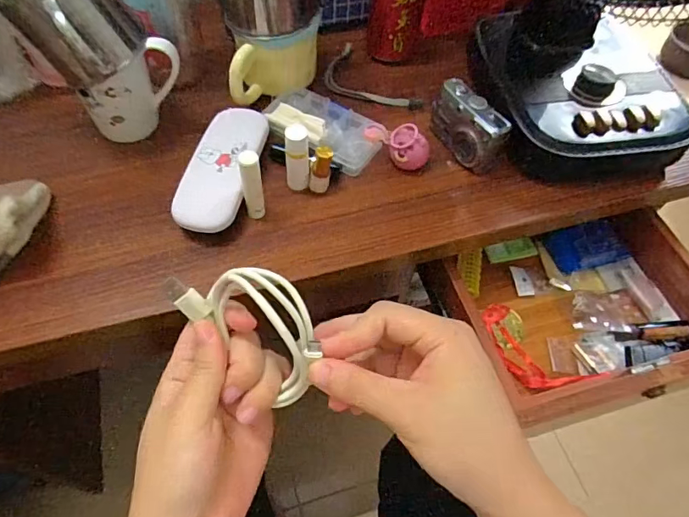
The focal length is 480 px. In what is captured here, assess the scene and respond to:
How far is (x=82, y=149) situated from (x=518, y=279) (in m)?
0.523

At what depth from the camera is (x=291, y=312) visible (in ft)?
0.797

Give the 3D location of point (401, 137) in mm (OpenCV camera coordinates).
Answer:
(57, -123, 487)

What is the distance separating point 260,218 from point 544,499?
13.22 inches

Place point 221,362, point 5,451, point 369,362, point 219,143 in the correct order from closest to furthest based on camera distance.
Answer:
point 221,362 → point 369,362 → point 219,143 → point 5,451

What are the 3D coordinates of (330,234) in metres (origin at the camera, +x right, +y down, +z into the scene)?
(-0.013, -0.023, 0.456)

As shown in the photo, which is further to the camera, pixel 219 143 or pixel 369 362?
pixel 219 143

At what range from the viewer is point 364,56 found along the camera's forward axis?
599 millimetres

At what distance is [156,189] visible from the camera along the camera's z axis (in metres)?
0.485

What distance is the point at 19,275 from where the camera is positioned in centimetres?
41.5

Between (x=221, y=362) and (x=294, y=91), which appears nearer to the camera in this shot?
(x=221, y=362)

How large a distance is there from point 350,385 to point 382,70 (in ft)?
1.519

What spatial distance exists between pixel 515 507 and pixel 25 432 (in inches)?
25.60

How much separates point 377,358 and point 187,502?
0.404 ft

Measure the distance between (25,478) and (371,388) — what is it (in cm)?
62.5

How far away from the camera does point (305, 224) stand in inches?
18.21

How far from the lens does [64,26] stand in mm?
375

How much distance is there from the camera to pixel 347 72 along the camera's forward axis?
58.6 centimetres

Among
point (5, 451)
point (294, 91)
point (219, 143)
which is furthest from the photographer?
point (5, 451)

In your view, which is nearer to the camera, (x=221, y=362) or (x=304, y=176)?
(x=221, y=362)

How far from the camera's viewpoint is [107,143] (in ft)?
1.699

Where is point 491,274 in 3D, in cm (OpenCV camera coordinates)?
(17.7, 1.9, 58.6)

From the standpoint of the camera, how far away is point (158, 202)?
47.5 cm
